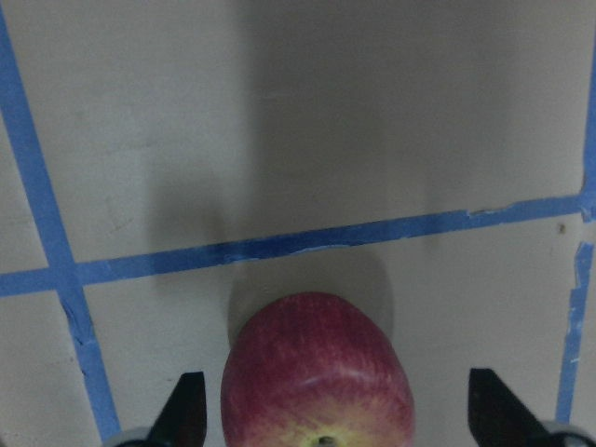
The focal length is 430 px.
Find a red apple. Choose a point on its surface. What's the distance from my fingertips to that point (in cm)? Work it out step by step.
Where the fingertips would meet: at (334, 380), depth ~ 16.0 cm
Red apple: at (315, 376), depth ~ 14.4 cm
Forward = object depth - fingertip depth = 14.4 - 16.0 = -1.6 cm
Right of the fingertips ~ -0.8 cm
Down from the fingertips ~ -0.7 cm
Straight-line distance = sqrt(forward**2 + right**2 + down**2) = sqrt((-1.6)**2 + (-0.8)**2 + (-0.7)**2) = 1.9 cm
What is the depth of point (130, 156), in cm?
16.6
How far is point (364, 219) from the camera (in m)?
0.190
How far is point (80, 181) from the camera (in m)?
0.166
